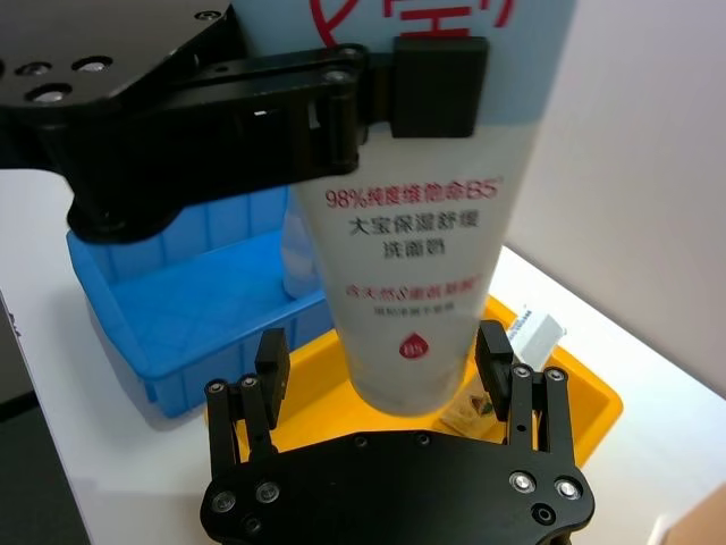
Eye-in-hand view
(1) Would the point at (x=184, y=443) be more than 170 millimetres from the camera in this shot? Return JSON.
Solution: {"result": true}
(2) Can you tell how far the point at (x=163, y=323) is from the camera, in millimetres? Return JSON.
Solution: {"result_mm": 393}
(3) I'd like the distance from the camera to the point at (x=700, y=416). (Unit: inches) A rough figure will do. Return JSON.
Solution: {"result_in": 16}
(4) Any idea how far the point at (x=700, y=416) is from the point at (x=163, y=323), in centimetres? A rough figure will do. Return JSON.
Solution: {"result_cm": 50}
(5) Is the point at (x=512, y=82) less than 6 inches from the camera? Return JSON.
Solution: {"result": true}
